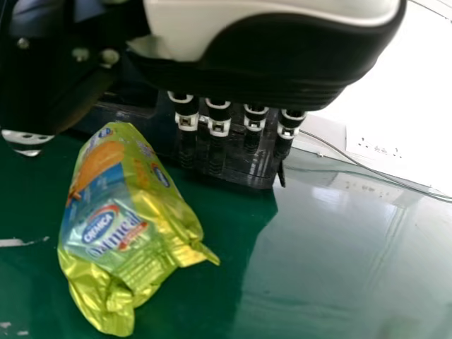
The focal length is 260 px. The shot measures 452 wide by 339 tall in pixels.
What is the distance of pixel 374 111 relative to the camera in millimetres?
692

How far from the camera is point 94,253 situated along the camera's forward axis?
82 mm

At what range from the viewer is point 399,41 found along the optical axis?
2.155 ft

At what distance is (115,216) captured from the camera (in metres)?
0.08

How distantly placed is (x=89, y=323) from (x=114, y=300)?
0.02m

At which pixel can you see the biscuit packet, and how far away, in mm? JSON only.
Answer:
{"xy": [120, 226], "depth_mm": 84}

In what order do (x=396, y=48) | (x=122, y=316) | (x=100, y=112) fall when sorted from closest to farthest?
(x=122, y=316), (x=100, y=112), (x=396, y=48)

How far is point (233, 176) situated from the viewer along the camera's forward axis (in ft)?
0.80

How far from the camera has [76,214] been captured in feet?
0.28

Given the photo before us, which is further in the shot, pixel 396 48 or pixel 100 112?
pixel 396 48

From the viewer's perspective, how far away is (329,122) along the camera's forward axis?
2.373 ft

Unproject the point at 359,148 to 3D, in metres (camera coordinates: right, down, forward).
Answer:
(0.357, -0.012, 0.692)

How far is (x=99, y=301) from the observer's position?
0.08 meters

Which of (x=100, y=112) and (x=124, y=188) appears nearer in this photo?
(x=124, y=188)

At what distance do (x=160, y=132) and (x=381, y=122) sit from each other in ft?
2.19

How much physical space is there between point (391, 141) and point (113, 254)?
2.563ft

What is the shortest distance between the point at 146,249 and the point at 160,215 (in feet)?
0.05

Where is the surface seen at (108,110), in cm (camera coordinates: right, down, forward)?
(-14.5, -4.9, 27.5)
